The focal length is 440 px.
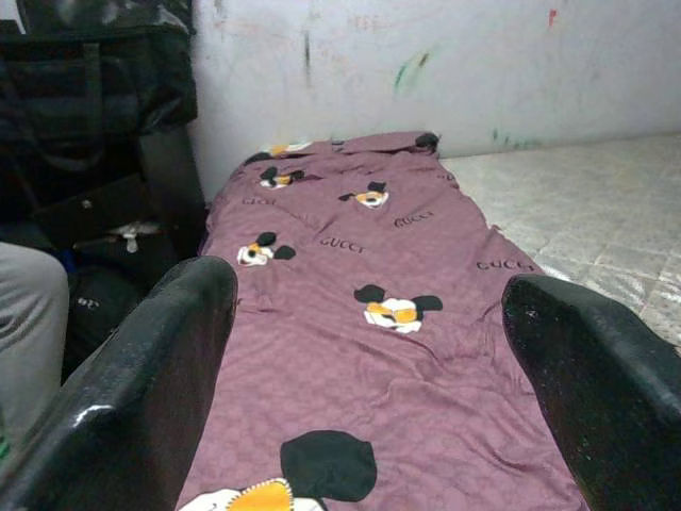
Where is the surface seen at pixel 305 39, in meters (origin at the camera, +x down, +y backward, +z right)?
(-0.618, -1.261, -0.101)

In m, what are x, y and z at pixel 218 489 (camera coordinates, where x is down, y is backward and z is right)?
(0.247, -0.455, -0.128)

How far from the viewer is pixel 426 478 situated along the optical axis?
0.438 m

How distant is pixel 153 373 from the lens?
0.200ft

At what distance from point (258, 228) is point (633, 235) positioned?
2.589 feet

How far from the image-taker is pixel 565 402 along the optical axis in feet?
0.252

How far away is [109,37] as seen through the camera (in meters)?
0.888

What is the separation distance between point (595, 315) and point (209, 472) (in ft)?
1.632

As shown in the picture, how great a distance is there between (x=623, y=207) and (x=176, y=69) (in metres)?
1.073

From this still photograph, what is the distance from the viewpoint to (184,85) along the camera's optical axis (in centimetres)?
102.6

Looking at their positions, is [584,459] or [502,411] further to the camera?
[502,411]

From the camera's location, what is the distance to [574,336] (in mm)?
74

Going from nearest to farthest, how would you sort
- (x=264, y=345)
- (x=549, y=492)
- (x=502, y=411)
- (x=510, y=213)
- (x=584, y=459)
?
(x=584, y=459) → (x=549, y=492) → (x=502, y=411) → (x=264, y=345) → (x=510, y=213)

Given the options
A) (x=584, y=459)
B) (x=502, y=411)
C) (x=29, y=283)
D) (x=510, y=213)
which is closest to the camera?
(x=584, y=459)

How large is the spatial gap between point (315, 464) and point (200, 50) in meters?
1.185

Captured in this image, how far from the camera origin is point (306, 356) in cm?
62.1

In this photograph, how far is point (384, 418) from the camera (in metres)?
0.509

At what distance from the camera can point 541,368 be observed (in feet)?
0.280

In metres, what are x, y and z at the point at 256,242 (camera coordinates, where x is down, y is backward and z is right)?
(-0.024, -0.943, -0.182)

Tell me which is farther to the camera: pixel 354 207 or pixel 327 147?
pixel 327 147

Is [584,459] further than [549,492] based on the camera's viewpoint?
No

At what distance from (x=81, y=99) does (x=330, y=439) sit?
2.829ft

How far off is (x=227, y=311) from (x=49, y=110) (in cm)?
105.3
